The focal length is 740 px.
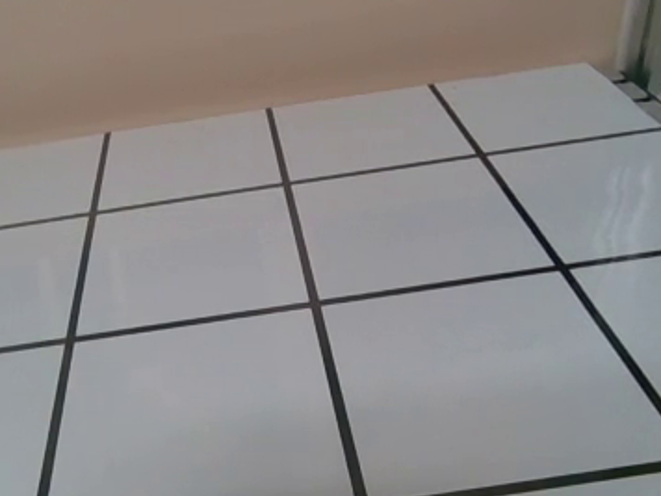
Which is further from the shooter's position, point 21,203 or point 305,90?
point 305,90

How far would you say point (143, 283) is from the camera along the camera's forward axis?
314mm

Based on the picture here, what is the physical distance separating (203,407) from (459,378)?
8.9 cm

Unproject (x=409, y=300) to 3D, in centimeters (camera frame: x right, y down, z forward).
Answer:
(3.0, 2.1, 29.3)

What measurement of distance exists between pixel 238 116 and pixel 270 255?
0.505 feet

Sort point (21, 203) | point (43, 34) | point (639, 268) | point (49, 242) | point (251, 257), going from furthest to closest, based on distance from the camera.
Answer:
point (43, 34) > point (21, 203) > point (49, 242) > point (251, 257) > point (639, 268)

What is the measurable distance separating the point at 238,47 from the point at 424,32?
11.7 cm

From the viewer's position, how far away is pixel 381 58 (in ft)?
1.588

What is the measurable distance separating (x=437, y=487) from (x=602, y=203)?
0.583ft

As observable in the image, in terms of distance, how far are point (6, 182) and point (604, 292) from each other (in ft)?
1.026

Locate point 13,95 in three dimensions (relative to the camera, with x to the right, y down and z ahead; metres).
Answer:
(-0.202, -0.097, 0.456)

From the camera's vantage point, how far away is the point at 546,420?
0.783 feet

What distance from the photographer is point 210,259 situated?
1.068ft

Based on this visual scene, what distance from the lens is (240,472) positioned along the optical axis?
226 millimetres

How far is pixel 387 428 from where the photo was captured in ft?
0.784

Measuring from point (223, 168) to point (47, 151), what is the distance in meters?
0.119

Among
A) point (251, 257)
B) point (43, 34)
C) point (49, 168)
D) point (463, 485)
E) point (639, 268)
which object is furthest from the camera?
point (43, 34)

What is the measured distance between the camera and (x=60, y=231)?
1.162 feet

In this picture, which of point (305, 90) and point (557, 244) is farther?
point (305, 90)

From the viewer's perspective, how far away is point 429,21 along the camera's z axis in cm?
48.0

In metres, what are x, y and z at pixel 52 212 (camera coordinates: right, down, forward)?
(-0.144, -0.019, 0.371)

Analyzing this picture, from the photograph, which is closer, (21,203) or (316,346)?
(316,346)

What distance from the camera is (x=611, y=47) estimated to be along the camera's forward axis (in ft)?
1.665
